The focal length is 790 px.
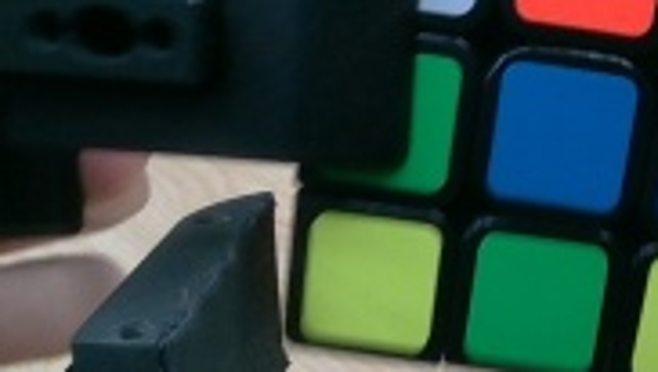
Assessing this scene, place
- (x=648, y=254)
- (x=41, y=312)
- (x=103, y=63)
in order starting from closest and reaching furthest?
(x=103, y=63) → (x=648, y=254) → (x=41, y=312)

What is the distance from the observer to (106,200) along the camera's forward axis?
0.151 m

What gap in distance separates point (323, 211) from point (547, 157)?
0.070ft

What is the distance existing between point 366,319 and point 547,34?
32mm

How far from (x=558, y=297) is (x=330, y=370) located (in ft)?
0.761

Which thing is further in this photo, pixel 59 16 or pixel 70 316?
pixel 70 316

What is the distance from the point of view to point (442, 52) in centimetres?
6.9

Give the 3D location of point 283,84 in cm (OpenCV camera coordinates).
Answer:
(-0.3, -0.8, 6.4)

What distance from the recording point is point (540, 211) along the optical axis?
2.85 inches

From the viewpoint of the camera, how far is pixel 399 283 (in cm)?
7.4

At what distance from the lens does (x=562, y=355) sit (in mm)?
89

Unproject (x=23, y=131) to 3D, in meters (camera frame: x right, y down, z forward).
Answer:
(-0.024, -0.004, 0.068)

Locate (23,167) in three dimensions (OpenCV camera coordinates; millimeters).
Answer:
(-49, -3, 139)

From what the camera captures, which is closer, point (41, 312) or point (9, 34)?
point (9, 34)

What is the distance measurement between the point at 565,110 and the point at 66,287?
0.100 m

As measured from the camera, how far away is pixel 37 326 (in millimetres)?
136

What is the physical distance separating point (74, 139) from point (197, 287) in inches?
1.10

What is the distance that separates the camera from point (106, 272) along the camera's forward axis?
0.509 ft

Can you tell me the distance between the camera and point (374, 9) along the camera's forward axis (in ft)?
0.211

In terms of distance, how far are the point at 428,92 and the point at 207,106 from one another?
0.019m

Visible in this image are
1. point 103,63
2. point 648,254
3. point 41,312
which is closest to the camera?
point 103,63

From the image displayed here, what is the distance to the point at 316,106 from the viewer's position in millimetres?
64

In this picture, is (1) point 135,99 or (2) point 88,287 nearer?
(1) point 135,99
